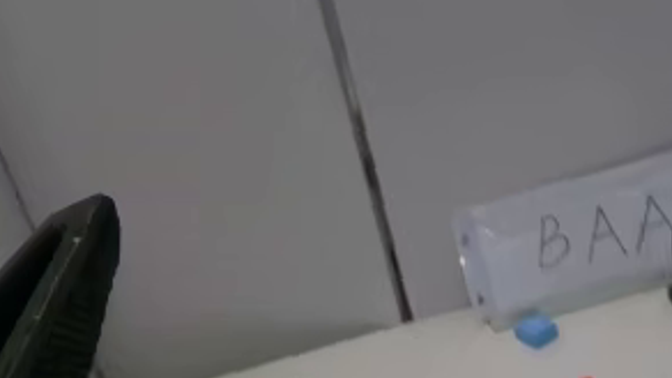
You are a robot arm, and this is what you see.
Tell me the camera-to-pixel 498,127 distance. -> 76.5 cm
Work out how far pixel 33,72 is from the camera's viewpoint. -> 71.2 cm
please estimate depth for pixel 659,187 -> 76.8 cm
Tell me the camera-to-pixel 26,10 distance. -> 69.3 cm
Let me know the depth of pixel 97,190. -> 75.7 cm
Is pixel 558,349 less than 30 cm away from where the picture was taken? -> No
